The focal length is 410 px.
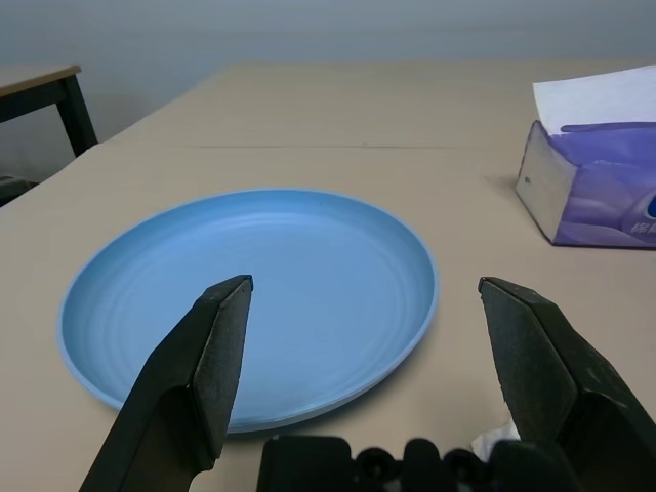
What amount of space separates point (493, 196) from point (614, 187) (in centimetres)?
10.0

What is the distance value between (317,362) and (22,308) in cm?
17.6

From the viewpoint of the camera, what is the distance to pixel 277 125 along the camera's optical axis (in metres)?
0.521

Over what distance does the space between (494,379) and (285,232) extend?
158mm

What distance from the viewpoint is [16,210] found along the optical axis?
0.337m

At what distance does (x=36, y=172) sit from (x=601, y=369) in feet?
7.186

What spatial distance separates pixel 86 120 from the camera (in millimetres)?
1071

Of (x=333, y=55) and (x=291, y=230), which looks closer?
(x=291, y=230)

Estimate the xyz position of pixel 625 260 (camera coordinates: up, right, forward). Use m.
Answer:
(-0.009, 0.187, 0.251)

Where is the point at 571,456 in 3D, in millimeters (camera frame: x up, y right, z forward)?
(-40, 46, 76)

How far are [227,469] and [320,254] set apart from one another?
0.136 metres

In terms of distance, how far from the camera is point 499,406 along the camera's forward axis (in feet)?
0.546

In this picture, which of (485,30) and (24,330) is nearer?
(24,330)

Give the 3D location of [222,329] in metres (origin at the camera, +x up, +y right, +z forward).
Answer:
(-0.020, -0.025, 0.095)

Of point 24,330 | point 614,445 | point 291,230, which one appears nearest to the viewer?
point 614,445

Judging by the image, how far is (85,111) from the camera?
1.066 m

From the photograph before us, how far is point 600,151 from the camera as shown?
0.248 m

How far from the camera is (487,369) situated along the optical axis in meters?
0.183

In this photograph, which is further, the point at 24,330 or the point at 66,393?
the point at 24,330

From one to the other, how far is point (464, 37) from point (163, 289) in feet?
4.207

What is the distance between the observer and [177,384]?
0.245 ft

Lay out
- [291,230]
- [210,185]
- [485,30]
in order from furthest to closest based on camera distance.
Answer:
1. [485,30]
2. [210,185]
3. [291,230]

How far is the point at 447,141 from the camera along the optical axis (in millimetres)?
447
